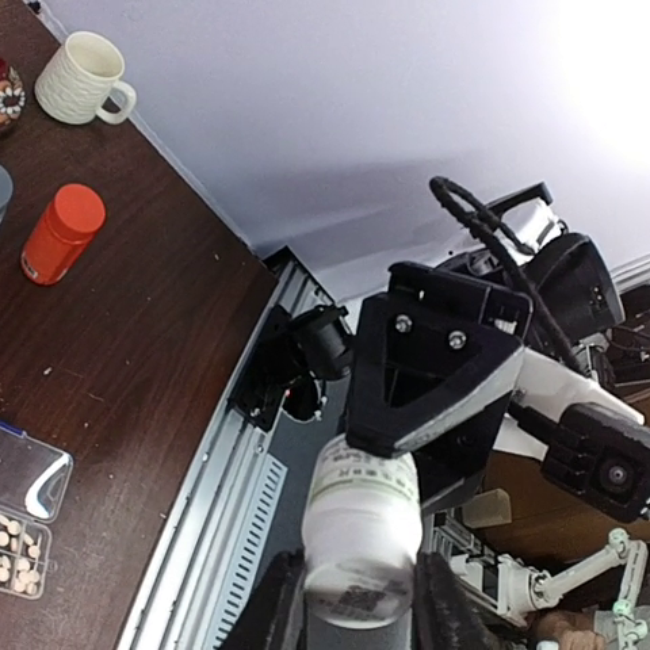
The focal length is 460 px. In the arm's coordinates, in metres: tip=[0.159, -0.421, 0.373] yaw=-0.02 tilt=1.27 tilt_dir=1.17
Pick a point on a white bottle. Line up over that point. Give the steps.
White bottle: pixel (360, 522)
Where the gripper would land: (358, 574)
Gap right in the image ≈ -0.004 m
Gap up in the image ≈ 0.011 m
Image right, in the arm's axes = (cos(yaw), sin(yaw)) = (cos(-0.02), sin(-0.02)) = (1.000, -0.020)
Image up, in the arm's axes = (-sin(yaw), cos(yaw)) = (0.020, 1.000)
Move = gap right × image right + gap up × image up = -0.004 × (1.000, -0.020) + 0.011 × (0.020, 1.000) = (-0.004, 0.011) m
New position = tip + move = (0.159, -0.421) + (-0.004, 0.011) = (0.155, -0.410) m
Length of the move = √((-0.004)² + 0.011²) = 0.012 m
Already lined up (within 0.02 m)? 0.012 < 0.02, so yes
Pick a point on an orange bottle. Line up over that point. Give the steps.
Orange bottle: pixel (75, 215)
Where the gripper would land: (358, 574)
Gap right in the image ≈ -0.084 m
Gap up in the image ≈ 0.271 m
Image right, in the arm's axes = (cos(yaw), sin(yaw)) = (cos(-0.02), sin(-0.02)) = (1.000, -0.020)
Image up, in the arm's axes = (-sin(yaw), cos(yaw)) = (0.020, 1.000)
Move = gap right × image right + gap up × image up = -0.084 × (1.000, -0.020) + 0.271 × (0.020, 1.000) = (-0.079, 0.273) m
New position = tip + move = (0.159, -0.421) + (-0.079, 0.273) = (0.080, -0.148) m
Length of the move = √((-0.079)² + 0.273²) = 0.284 m
Already lined up (within 0.02 m)? 0.284 ≥ 0.02, so no
